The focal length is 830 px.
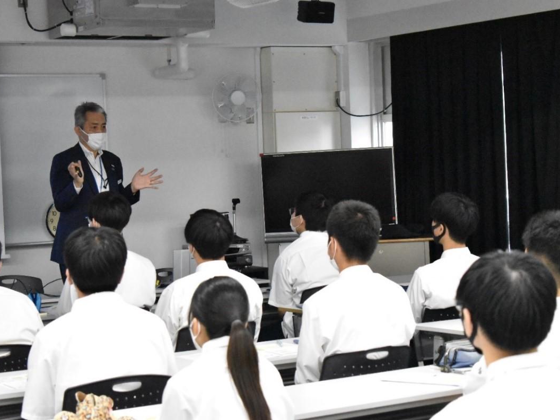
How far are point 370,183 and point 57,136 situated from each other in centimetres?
252

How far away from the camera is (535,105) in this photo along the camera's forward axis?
5.92 meters

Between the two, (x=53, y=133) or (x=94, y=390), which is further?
(x=53, y=133)

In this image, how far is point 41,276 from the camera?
20.4 ft

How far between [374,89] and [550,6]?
6.39 ft

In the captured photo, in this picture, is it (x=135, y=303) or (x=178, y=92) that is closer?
(x=135, y=303)

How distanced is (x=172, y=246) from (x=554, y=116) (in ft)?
10.1

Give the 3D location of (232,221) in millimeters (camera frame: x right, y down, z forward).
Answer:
(-399, 96, 6975)

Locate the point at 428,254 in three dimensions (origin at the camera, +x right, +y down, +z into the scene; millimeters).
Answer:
(1147, 341, 6418)

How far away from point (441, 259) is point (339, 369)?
1.47 m

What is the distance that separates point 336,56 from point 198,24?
6.90 feet

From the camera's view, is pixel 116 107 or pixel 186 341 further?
pixel 116 107

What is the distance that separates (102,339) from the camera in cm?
248

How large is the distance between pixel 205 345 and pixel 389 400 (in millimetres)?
699

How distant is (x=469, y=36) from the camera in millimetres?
6360

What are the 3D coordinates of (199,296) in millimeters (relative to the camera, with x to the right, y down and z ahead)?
(-201, 217, 2075)

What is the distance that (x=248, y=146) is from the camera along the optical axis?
706 centimetres

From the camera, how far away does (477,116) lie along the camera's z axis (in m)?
6.35

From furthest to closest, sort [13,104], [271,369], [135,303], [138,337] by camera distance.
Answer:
[13,104] > [135,303] > [138,337] > [271,369]

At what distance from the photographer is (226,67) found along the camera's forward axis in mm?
6958

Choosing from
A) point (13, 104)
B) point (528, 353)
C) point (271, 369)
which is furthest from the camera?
point (13, 104)

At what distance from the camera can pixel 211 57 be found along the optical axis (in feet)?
22.6

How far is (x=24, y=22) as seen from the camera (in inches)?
232
